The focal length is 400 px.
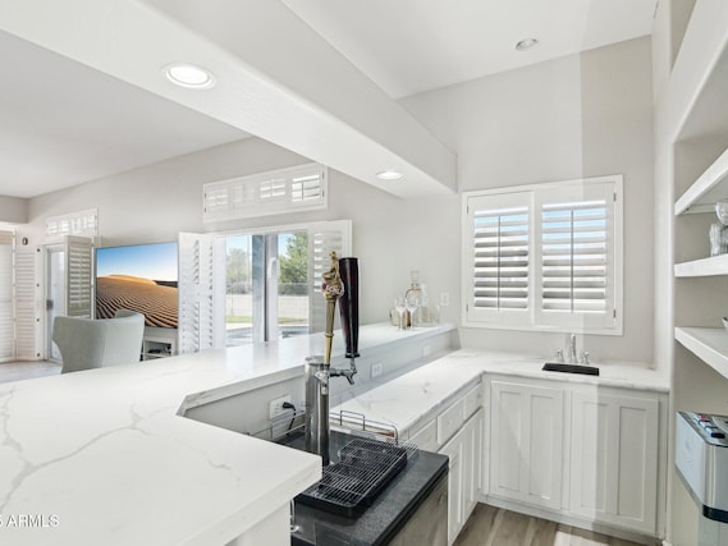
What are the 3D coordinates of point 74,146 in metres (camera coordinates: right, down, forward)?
(-3.37, -1.48, 4.78)

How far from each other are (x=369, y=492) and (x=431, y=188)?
2546mm

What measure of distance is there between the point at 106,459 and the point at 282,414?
34.5 inches

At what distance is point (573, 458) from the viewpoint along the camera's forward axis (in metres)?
2.35

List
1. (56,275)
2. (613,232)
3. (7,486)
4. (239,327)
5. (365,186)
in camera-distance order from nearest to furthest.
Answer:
(7,486) → (613,232) → (365,186) → (239,327) → (56,275)

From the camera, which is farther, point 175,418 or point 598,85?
point 598,85

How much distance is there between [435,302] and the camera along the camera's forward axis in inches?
137

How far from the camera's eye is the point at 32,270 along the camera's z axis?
7.09 meters

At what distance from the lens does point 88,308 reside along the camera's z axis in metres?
6.46

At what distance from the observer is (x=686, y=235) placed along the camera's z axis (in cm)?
198

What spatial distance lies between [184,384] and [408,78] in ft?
9.62

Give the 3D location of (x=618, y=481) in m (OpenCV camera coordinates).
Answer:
(1.45, 1.19, 2.23)

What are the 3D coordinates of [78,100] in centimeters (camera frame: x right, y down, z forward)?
(-250, -152, 360)

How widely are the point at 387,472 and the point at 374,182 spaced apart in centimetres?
221

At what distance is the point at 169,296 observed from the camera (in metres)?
5.13

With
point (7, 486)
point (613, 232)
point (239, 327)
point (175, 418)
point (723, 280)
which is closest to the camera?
point (7, 486)

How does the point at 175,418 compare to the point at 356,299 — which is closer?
the point at 175,418

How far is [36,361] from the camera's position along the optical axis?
7.17 meters

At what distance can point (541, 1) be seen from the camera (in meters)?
2.38

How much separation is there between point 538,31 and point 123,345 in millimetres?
4006

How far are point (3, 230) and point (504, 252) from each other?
374 inches

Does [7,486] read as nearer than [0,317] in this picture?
Yes

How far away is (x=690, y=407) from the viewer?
1.94 meters
